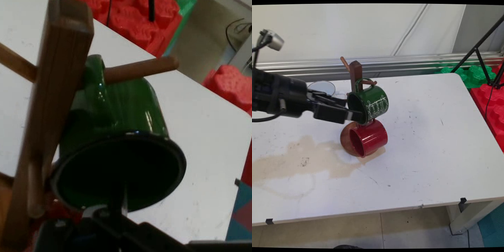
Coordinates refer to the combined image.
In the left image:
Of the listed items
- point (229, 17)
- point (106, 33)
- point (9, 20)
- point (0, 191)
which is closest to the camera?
point (0, 191)

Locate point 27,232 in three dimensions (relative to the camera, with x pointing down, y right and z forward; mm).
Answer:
(108, -99, 351)

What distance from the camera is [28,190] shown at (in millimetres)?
210

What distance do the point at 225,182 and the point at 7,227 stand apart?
1.183ft

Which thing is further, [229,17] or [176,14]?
[229,17]

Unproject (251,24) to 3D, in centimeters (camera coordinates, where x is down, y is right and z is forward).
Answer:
(-64.7, 80.0, 215.9)

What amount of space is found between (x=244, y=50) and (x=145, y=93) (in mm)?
1070

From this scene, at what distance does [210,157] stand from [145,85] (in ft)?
1.27

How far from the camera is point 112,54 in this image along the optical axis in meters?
0.68

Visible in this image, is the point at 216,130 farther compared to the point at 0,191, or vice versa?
the point at 216,130

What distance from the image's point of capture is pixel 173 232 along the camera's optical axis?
47.6 centimetres

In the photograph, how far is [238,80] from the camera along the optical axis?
2.738 ft

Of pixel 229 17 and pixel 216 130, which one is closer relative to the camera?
pixel 216 130

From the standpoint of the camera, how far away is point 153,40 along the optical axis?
880mm

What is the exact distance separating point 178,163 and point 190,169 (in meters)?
0.34

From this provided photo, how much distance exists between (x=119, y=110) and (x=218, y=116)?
0.49 metres

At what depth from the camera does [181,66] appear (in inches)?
64.33

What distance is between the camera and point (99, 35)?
2.303ft

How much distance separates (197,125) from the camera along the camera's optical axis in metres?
0.63

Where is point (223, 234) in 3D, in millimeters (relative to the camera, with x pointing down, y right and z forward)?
(161, 144, 503)

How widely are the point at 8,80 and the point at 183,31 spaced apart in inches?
56.88

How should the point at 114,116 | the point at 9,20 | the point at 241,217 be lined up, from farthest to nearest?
the point at 241,217, the point at 9,20, the point at 114,116

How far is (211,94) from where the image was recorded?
701 mm
